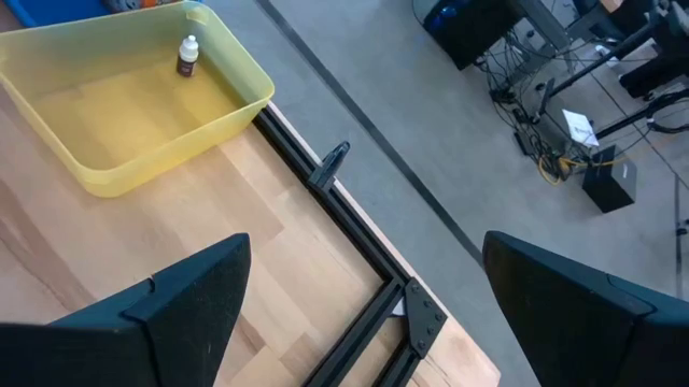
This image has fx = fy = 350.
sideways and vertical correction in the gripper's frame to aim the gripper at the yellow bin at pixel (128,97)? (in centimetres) 21.8 cm left; 2.4 cm up
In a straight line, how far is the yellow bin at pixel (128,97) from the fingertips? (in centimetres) 33.3 cm
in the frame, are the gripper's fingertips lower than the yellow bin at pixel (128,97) yes
